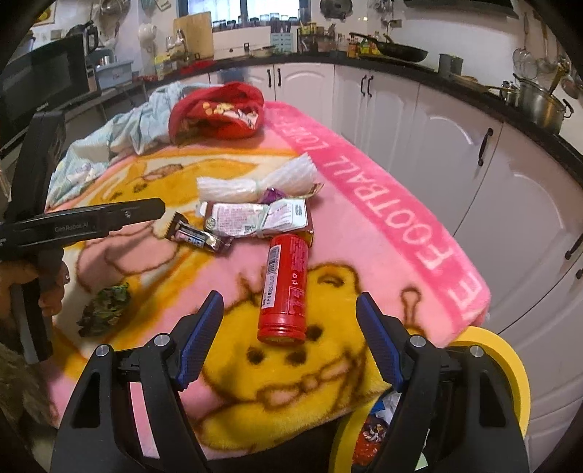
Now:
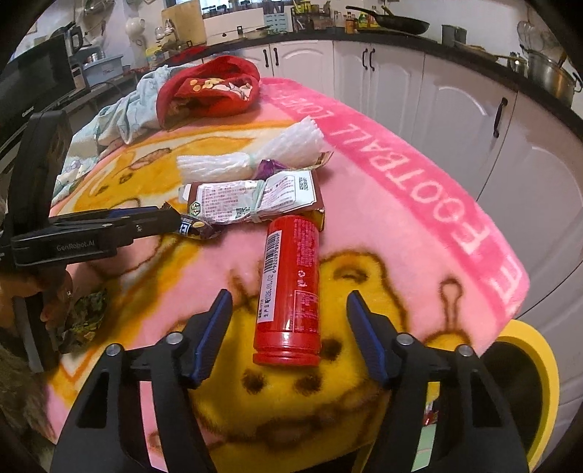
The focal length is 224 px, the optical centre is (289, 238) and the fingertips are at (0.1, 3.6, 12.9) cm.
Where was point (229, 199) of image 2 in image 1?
[239, 217]
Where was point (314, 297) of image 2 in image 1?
[303, 292]
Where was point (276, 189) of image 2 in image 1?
[277, 213]
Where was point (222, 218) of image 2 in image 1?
[233, 232]
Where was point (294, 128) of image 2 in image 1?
[294, 163]
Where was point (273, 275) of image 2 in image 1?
[274, 276]
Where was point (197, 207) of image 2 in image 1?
[212, 222]
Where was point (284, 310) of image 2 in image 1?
[281, 299]
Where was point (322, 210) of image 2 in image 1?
[311, 231]
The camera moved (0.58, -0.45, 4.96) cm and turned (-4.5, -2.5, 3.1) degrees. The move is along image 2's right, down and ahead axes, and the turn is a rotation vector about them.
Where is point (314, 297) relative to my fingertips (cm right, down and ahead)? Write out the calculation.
Match in image 1: (303, 292)
Lens distortion: small
Without the rotation = (303, 292) rotated by (4.5, 2.5, -3.1) degrees = (315, 273)
Parallax in y = 273 - 297 = -24 px
Pixels from centre = 273 - 238 = 35 px
Depth = (focal length * move down - pixels from centre * move ahead) / parallax = (224 * (-0.45) - 35 * 4.96) / (-24) = (-100.8 - 173.6) / (-24) = -274.4 / (-24) = 11.4 cm
Right of the camera = (x - centre x) * depth / focal length = (314 - 289) * 11.4 / 224 = 1.3 cm
Down from the camera = (y - centre y) * depth / focal length = (297 - 238) * 11.4 / 224 = 3.0 cm
Offset = (right, down, depth) - fingertips = (1.3, 3.0, 11.4) - (0.1, 3.6, 12.9) = (1.2, -0.6, -1.5) cm
Between the fingers? yes
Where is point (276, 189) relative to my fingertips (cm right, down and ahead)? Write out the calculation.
Match in image 1: (277, 213)
Lens distortion: small
Without the rotation = (277, 213) rotated by (4.5, 2.5, -3.1) degrees = (285, 195)
Parallax in x = 285 - 276 = 9 px, too small to triangulate
Depth: about 16.2 cm
Right of the camera = (x - centre x) * depth / focal length = (276 - 289) * 16.2 / 224 = -0.9 cm
Down from the camera = (y - centre y) * depth / focal length = (189 - 238) * 16.2 / 224 = -3.5 cm
Offset = (right, down, depth) - fingertips = (-0.9, -3.5, 16.2) - (0.1, 3.6, 12.9) = (-1.0, -7.1, 3.3) cm
Between the fingers? no
